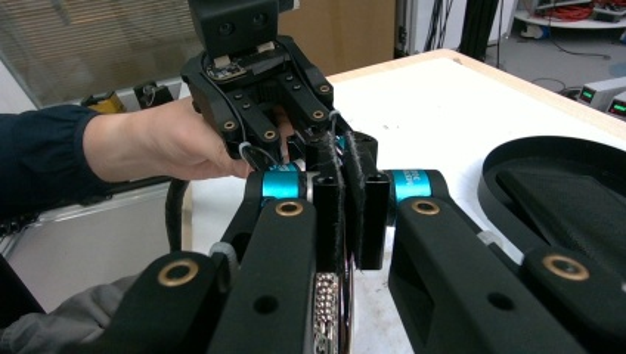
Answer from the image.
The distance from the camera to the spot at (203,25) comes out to 171 millimetres.
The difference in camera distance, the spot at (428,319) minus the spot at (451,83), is -482 millimetres.
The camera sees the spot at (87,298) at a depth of 409 millimetres.
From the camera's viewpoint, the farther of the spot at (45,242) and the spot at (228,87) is the spot at (45,242).
